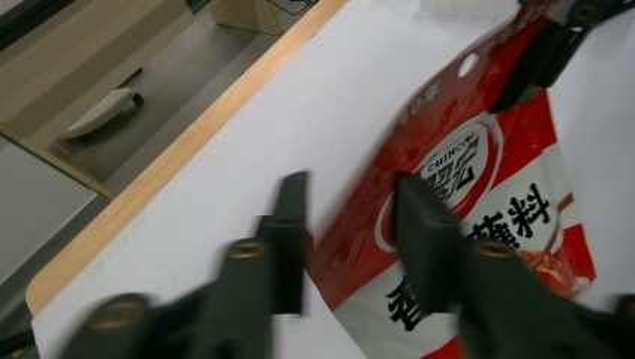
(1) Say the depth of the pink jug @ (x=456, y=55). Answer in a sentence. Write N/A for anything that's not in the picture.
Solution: N/A
(2) how far away is the surface at (x=12, y=139) from the camera in this shot
Answer in a sentence.
Solution: The camera's distance to the surface at (x=12, y=139) comes out to 106.4 centimetres.
(3) Point to the pouch. Write N/A for anything that's not in the picture.
Solution: (x=479, y=150)
(4) Is the surface at (x=21, y=57) nearer the camera than the surface at (x=307, y=338), or is it the reverse? Answer in a sentence.
Solution: Comparing the surface at (x=21, y=57) with the surface at (x=307, y=338), the nearer to the camera is the surface at (x=307, y=338).
